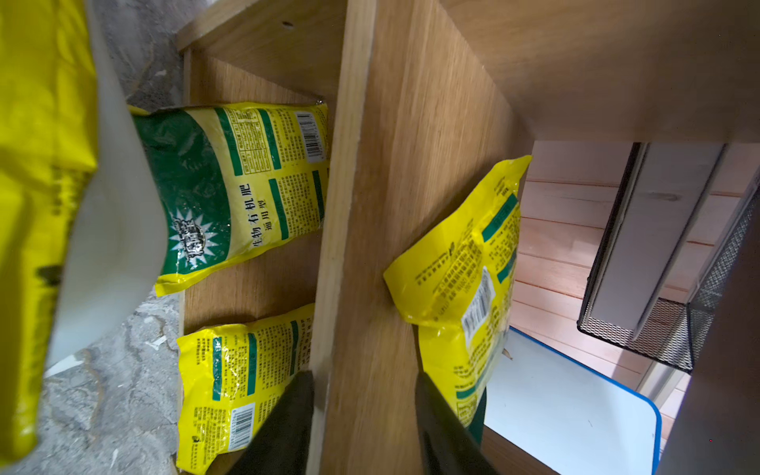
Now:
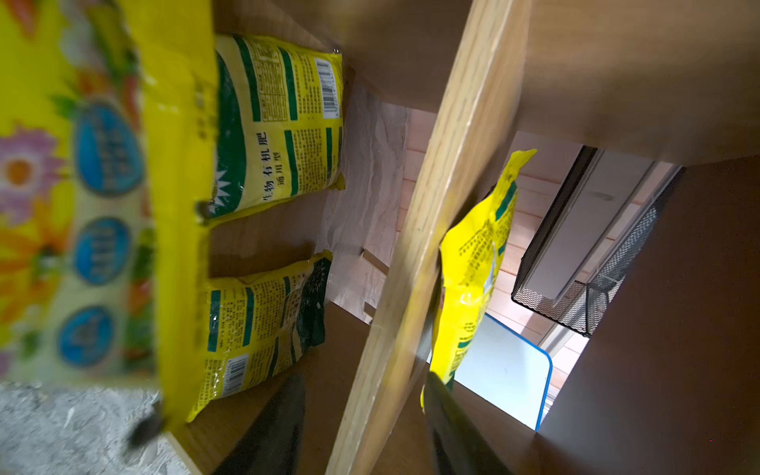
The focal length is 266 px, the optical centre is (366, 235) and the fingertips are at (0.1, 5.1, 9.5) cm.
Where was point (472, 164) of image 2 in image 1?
[417, 181]
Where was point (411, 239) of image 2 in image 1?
[329, 270]
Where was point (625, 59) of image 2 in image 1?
[584, 35]
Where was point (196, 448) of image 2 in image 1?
out of view
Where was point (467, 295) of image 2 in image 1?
[442, 331]
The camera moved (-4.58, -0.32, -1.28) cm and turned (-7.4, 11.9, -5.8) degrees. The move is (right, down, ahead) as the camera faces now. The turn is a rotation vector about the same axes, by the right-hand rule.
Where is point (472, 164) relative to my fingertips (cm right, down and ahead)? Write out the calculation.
Match in image 1: (417, 181)
Lens distortion: small
Corrected for the turn = (417, 181) rotated by (7.4, -11.9, 5.8) degrees = (369, 148)
Parallax in x = 369 − 472 = -103 px
Pixels from centre = 369 − 366 = 3 px
Depth = (focal length × move right − pixels from centre × move ahead) / parallax = (266 × (-4.58) − 3 × (-1.28)) / (-103) = (-1218.28 − (-3.84)) / (-103) = -1214.44 / (-103) = 11.8 cm
Right of the camera ≈ 4.7 cm
Down from the camera ≈ -2.9 cm
Offset = (right, down, depth) − fingertips = (4.7, -2.9, 11.8) − (0.1, 5.1, 9.5) = (4.6, -8.0, 2.3) cm
Between the fingers? no
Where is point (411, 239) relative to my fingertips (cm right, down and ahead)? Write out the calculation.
Match in image 1: (329, 270)
Lens distortion: small
Corrected for the turn = (329, 270) rotated by (7.4, -11.9, 5.8) degrees = (269, 229)
Parallax in x = 269 − 411 = -142 px
Pixels from centre = 269 − 366 = -97 px
Depth = (focal length × move right − pixels from centre × move ahead) / parallax = (266 × (-4.58) − (-97) × (-1.28)) / (-142) = (-1218.28 − 124.16) / (-142) = -1342.44 / (-142) = 9.5 cm
Right of the camera = (x − centre x) × depth / focal length = (411 − 366) × 9.5 / 266 = 1.6 cm
Down from the camera = (y − centre y) × depth / focal length = (239 − 235) × 9.5 / 266 = 0.1 cm
Offset = (right, down, depth) − fingertips = (1.6, 0.1, 9.5) − (0.1, 5.1, 9.5) = (1.5, -5.0, 0.0) cm
Between the fingers? no
